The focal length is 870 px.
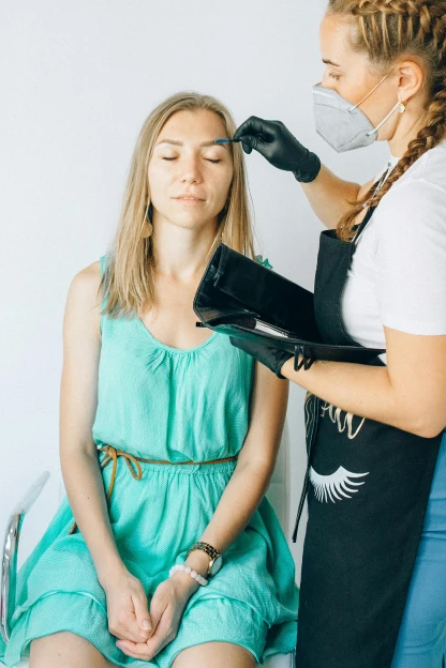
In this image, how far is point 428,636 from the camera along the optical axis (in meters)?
1.24

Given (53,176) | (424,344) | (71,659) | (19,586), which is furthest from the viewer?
(53,176)

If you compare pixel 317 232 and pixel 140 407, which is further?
pixel 317 232

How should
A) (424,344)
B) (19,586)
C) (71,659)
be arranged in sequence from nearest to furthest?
1. (424,344)
2. (71,659)
3. (19,586)

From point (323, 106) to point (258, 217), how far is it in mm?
724

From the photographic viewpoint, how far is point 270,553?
162 centimetres

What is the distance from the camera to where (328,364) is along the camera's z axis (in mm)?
1225

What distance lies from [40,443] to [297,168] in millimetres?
927

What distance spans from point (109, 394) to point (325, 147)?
0.81 meters

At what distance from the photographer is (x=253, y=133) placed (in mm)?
1561

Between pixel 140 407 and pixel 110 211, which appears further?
pixel 110 211

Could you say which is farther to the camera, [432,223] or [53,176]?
[53,176]

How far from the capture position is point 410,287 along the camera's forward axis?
3.51 ft

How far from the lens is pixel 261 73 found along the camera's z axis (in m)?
1.95

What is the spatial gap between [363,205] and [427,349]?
0.30 metres

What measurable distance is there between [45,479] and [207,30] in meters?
1.04

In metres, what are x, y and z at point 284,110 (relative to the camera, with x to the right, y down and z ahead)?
(0.14, -0.50, 1.96)

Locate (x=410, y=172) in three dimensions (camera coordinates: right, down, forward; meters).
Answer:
(0.25, -0.21, 1.15)

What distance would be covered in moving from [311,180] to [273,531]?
675 mm

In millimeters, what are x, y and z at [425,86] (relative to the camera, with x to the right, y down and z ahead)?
(278, -342, 1199)

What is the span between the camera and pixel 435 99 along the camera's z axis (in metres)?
1.21

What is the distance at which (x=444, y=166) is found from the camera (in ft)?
3.69

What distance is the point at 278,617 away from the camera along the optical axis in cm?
148
